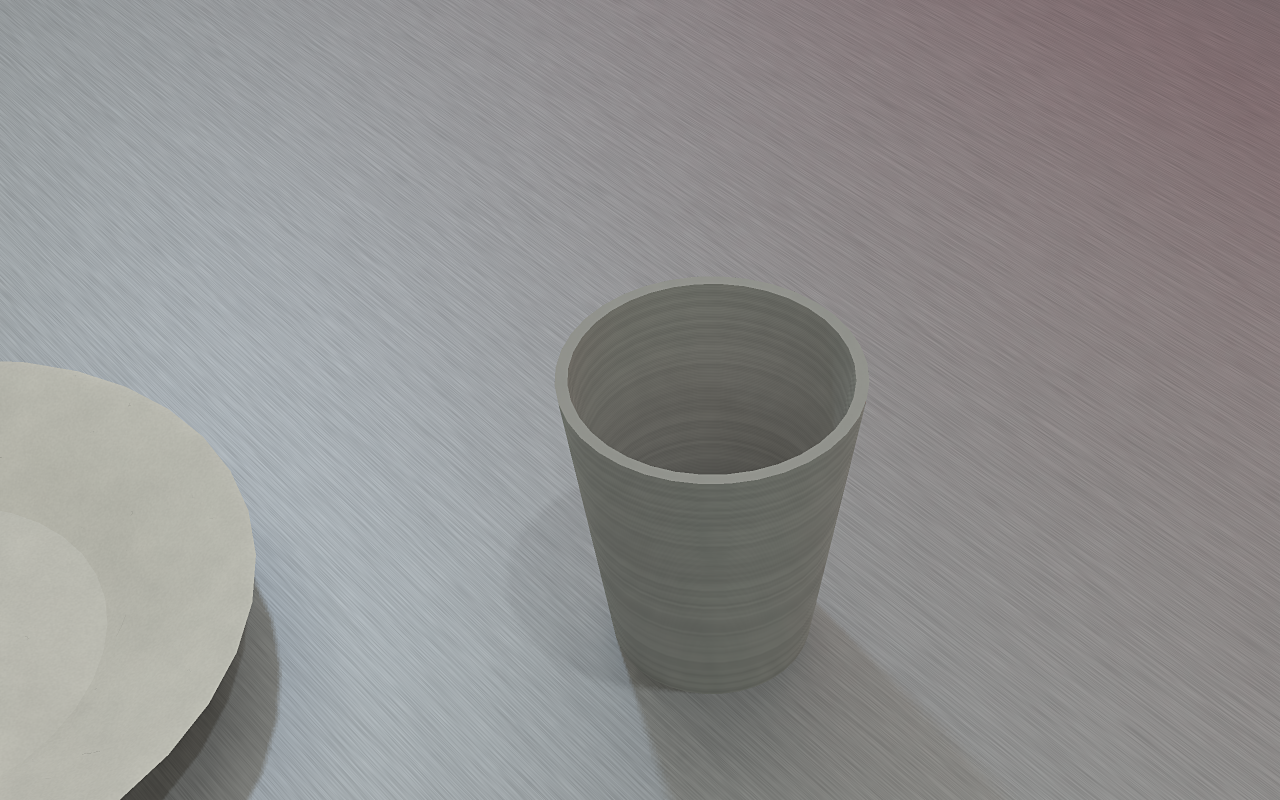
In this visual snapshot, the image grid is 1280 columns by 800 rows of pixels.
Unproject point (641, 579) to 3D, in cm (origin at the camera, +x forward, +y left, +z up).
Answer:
(48.3, 0.0, -4.3)

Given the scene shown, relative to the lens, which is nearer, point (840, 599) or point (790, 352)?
point (790, 352)

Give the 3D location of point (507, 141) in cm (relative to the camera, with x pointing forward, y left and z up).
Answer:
(69.5, 4.5, 8.8)

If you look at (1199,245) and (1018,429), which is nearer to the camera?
(1018,429)

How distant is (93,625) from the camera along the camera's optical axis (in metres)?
0.529

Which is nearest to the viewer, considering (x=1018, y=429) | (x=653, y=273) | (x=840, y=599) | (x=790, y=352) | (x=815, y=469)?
(x=815, y=469)

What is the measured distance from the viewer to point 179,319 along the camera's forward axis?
62.8 centimetres

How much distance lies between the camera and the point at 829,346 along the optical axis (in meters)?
0.489

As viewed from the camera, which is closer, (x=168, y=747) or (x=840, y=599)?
(x=168, y=747)

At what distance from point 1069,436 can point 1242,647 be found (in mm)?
86

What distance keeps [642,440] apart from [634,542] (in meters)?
0.051

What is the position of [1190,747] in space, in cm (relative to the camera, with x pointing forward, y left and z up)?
(49.6, -13.4, -8.5)

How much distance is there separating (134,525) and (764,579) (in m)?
0.179

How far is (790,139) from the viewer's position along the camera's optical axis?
0.692 meters

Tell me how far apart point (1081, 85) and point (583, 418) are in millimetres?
301

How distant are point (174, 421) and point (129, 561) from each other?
0.043m

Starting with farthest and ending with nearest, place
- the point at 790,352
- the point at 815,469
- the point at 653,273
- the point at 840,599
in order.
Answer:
the point at 653,273
the point at 840,599
the point at 790,352
the point at 815,469

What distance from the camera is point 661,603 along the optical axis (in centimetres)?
48.6

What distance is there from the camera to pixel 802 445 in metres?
0.512

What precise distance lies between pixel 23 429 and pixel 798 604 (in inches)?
8.99

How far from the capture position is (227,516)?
0.534 metres

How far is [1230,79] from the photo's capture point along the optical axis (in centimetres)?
71.3

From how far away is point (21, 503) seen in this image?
1.841 feet
